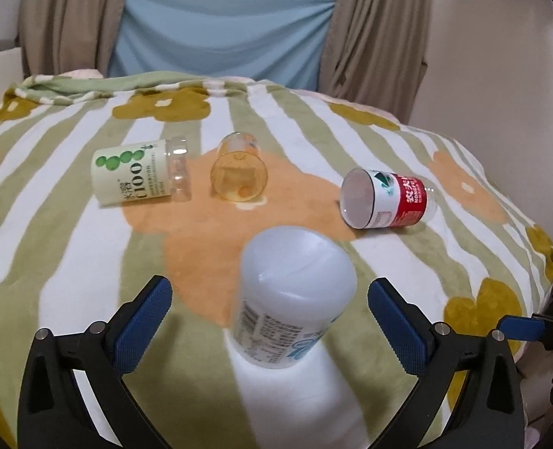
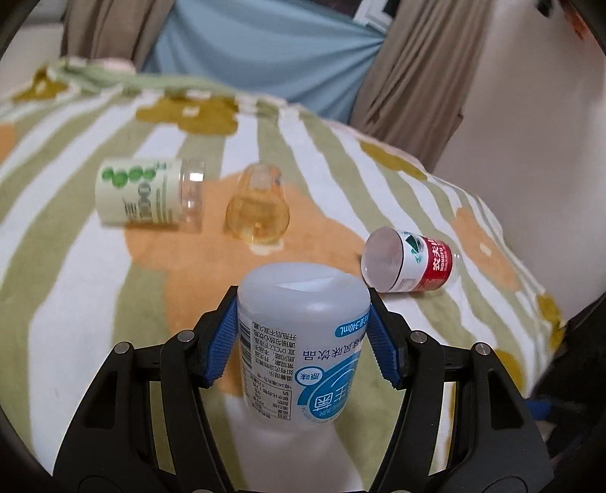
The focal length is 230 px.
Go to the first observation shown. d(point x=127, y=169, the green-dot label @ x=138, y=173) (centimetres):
1.2
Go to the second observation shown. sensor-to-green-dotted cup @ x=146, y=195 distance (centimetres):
15.3
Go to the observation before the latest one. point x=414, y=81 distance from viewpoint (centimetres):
102.8
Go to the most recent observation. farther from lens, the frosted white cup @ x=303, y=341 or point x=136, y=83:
point x=136, y=83
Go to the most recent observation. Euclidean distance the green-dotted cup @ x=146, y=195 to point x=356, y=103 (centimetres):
116.8
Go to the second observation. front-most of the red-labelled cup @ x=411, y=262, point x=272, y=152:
red-labelled cup @ x=411, y=262
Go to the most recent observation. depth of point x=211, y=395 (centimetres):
10.6
